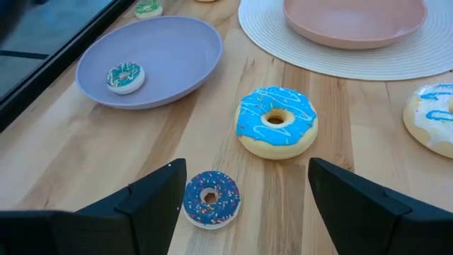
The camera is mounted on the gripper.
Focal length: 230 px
From the viewpoint of someone facing the lens, which side is the tiny green donut seen at 125,76 on when compared to the tiny purple-blue sprinkled donut seen at 209,198, left or right? -> Right.
If you push the lavender plate seen at 148,60 toward the centre of the photo, on which side of it are you, right or left? -> Left.
Looking from the bottom of the picture upward, is the tiny green donut seen at 125,76 seen earlier than the tiny purple-blue sprinkled donut seen at 209,198? -> No.
Suppose the camera faces due south. Is the tiny purple-blue sprinkled donut seen at 209,198 on the east or west side of the tiny green donut seen at 125,76? -> West.
Viewed upside down, would the tiny green donut seen at 125,76 look lower in the photo than the tiny purple-blue sprinkled donut seen at 209,198? -> Yes.
Moving straight at a fixed speed, which of the tiny purple-blue sprinkled donut seen at 209,198 or the tiny green donut seen at 125,76 would take the camera fewer seconds to touch? -> The tiny purple-blue sprinkled donut.
